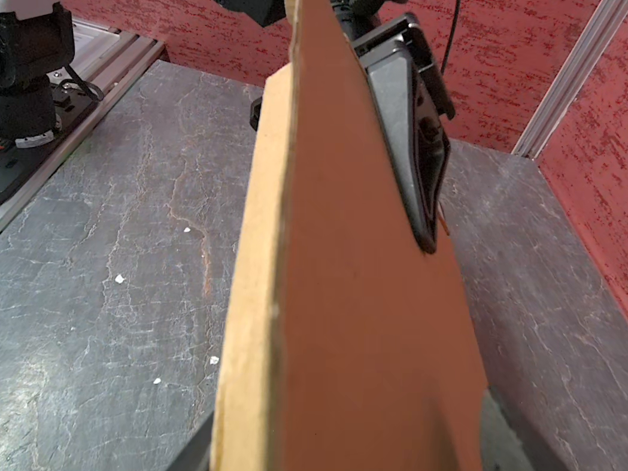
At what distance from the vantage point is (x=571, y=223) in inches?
24.43

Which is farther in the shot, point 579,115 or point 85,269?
point 579,115

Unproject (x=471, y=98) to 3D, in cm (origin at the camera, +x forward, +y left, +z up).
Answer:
(73.5, -30.9, 25.1)

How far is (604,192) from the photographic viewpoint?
23.33 inches

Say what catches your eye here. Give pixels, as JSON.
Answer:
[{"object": "box", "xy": [349, 209]}]

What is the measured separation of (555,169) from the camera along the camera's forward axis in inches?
28.08

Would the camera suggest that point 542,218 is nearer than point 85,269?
No

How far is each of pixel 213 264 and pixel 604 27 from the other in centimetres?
71.6

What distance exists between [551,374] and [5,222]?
0.565 meters

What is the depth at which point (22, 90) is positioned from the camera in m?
0.425

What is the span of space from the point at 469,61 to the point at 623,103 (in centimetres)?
25.8

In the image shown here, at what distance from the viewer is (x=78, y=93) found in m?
0.547

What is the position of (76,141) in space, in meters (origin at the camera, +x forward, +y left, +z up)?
(0.509, 0.280, 0.109)

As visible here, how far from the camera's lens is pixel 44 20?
1.281 ft

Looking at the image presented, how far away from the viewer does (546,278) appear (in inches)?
20.44

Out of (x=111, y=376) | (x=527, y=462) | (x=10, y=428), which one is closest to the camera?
(x=527, y=462)

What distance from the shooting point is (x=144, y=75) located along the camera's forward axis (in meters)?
0.630

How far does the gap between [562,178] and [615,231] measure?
0.523ft
